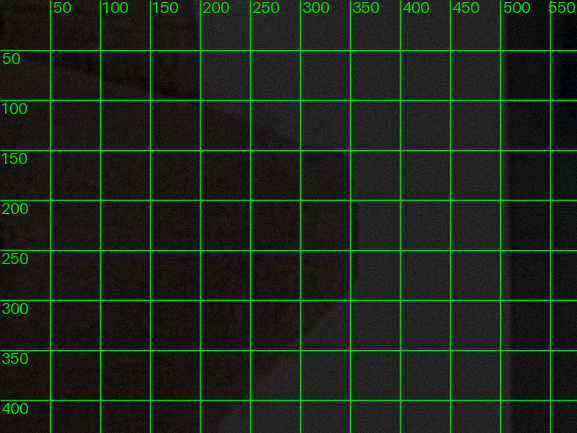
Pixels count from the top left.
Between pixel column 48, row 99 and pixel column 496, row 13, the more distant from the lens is pixel column 496, row 13.
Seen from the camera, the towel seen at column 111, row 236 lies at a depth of 25.8 cm.
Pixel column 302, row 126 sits 30.4 cm from the camera.
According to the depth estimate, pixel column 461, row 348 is 35.8 cm from the camera.
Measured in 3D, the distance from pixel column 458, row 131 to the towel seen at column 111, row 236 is 16.3 cm.
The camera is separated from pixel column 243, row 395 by 28.2 cm.
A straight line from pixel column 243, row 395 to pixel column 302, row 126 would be 9.5 cm long.
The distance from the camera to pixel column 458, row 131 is 35.4 cm.
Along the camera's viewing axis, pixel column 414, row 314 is 34.2 cm out.
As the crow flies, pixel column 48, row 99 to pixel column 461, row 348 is 20.2 cm.
